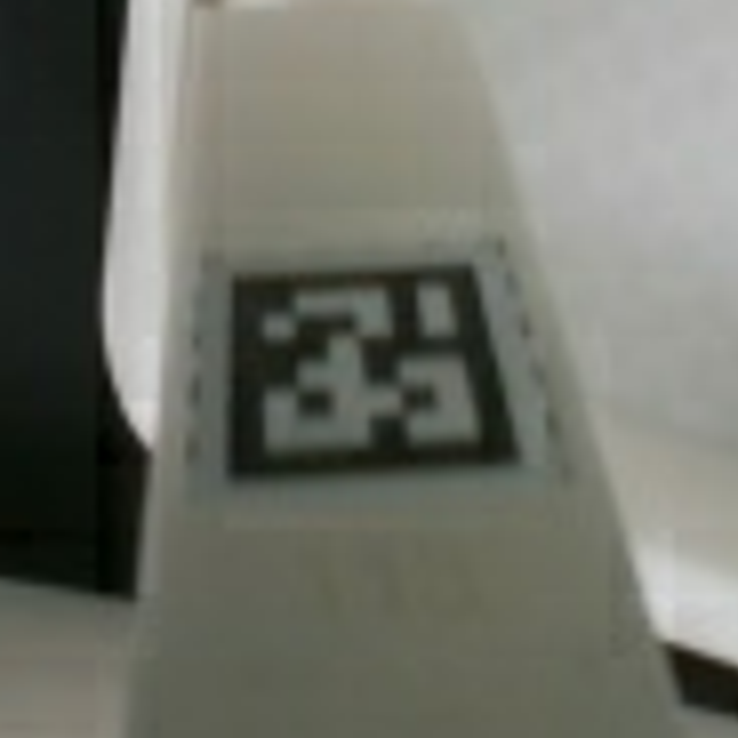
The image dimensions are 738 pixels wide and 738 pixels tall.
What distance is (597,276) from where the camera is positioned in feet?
0.613

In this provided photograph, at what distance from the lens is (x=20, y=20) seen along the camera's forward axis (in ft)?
0.582

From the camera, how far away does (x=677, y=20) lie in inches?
7.04

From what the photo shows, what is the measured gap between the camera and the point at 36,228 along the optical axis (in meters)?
0.184

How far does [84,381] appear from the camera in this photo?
0.624ft

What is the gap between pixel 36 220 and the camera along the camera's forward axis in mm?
184

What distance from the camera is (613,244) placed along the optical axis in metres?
0.186

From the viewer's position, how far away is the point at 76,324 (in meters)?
0.188

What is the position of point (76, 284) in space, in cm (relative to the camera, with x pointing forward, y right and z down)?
(18.7, -4.4, -0.7)

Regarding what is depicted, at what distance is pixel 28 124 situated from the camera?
0.181 meters
